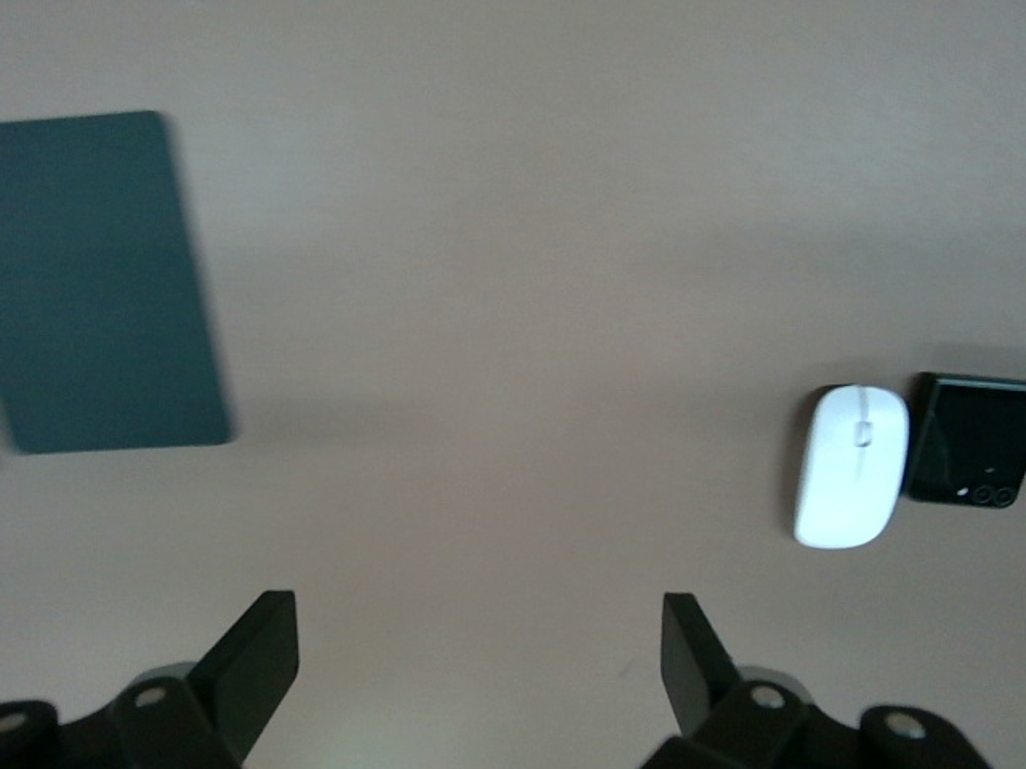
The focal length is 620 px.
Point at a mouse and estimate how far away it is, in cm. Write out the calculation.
Pixel: (853, 468)
Endpoints: (803, 460), (901, 477)
Span in pixels = sqrt((901 - 803)^2 + (477 - 460)^2) = 99 px
Actual span: about 6.1 cm
Distance = focal length * actual span / span in pixels = 620 * 6.1 / 99 = 38.2 cm
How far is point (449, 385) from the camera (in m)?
0.400
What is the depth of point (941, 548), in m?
0.423
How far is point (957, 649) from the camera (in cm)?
44.4
